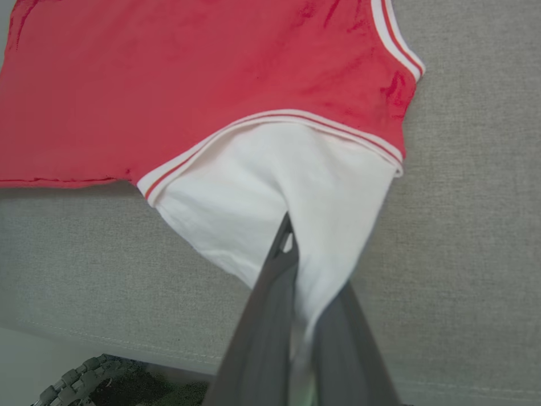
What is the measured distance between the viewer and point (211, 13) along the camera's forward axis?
24.9 cm

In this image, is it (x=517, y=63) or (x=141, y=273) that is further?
(x=141, y=273)

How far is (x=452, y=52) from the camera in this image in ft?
0.571

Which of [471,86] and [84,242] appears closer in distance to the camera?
[471,86]

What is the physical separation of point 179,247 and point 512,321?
0.220 m

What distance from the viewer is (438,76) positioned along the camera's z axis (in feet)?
0.569

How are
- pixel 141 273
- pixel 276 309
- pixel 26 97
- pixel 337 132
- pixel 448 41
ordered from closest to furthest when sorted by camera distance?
pixel 276 309
pixel 337 132
pixel 448 41
pixel 141 273
pixel 26 97

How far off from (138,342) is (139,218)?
0.312 ft

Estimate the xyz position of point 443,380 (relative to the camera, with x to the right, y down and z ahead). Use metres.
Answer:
(0.101, 0.105, 0.150)

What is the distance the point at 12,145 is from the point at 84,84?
97 mm

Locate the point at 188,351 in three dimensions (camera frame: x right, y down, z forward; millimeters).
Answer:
(-59, 107, 208)

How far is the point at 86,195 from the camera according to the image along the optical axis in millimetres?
257

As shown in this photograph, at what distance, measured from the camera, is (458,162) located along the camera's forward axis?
160 millimetres

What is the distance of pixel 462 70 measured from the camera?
6.67 inches

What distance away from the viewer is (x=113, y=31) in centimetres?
29.1

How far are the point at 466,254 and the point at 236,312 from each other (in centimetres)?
15.3

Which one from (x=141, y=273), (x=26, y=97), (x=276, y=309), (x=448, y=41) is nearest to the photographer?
(x=276, y=309)

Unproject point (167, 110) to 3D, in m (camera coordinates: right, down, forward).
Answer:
(-0.083, -0.076, 0.238)

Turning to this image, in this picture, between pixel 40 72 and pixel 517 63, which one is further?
pixel 40 72

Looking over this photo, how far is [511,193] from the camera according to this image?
0.147 m

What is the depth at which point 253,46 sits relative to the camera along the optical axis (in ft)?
0.724

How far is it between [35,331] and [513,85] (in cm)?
41.7

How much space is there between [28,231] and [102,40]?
0.197 metres
